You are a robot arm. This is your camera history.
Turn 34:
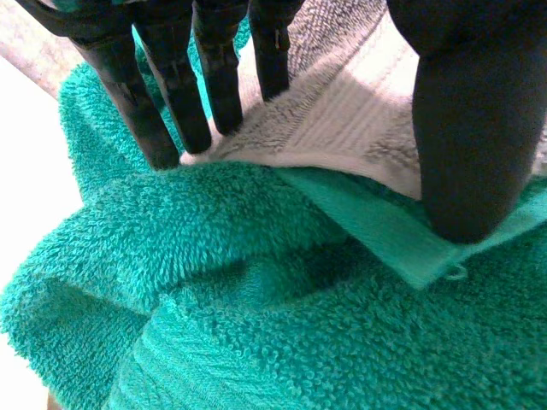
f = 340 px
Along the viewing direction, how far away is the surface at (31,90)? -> 52 centimeters.
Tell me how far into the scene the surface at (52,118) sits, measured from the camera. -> 53 centimeters.
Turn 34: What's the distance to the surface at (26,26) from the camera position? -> 51 centimeters.
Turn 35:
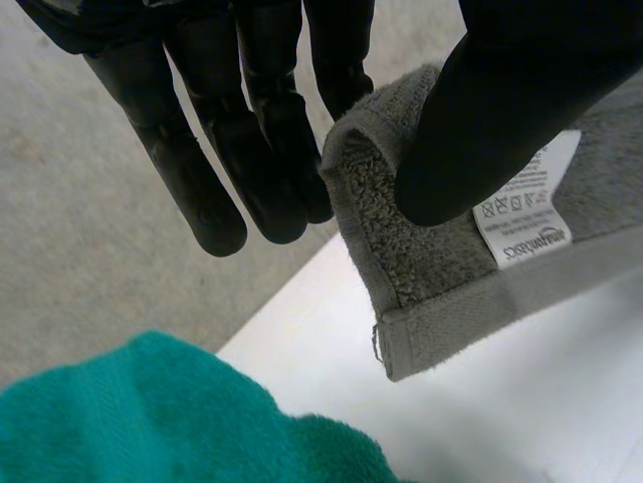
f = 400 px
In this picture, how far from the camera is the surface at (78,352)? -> 57 centimeters.
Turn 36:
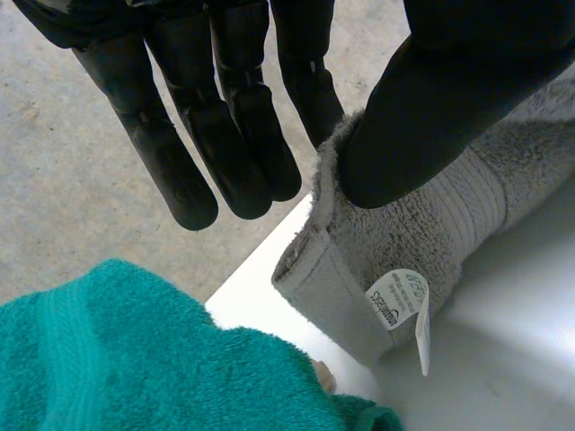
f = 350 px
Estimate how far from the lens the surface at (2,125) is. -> 53 centimeters.
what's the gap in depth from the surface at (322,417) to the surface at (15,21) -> 38 centimeters.
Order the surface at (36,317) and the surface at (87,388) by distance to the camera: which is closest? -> The surface at (87,388).
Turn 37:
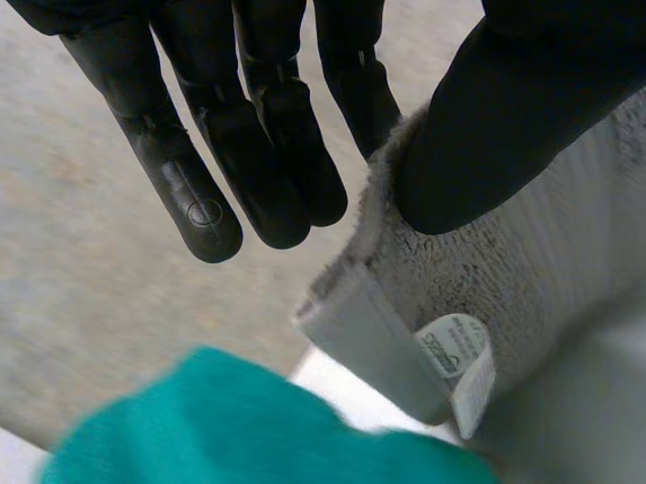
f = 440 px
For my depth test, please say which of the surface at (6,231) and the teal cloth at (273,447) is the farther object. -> The surface at (6,231).
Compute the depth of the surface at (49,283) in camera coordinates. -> 58 centimeters.
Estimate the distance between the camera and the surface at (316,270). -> 64 centimeters.
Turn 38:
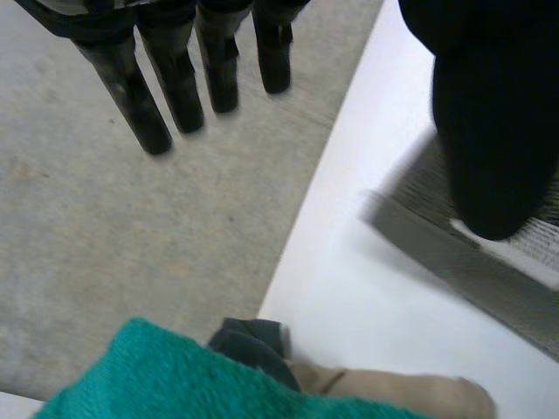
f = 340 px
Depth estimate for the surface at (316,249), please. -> 42 centimeters.
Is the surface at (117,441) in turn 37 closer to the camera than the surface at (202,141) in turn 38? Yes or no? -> Yes.
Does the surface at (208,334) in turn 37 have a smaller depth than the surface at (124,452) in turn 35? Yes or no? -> No.
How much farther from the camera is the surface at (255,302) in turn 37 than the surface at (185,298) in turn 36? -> 43 centimeters.
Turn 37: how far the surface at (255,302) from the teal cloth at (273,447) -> 45 centimeters.
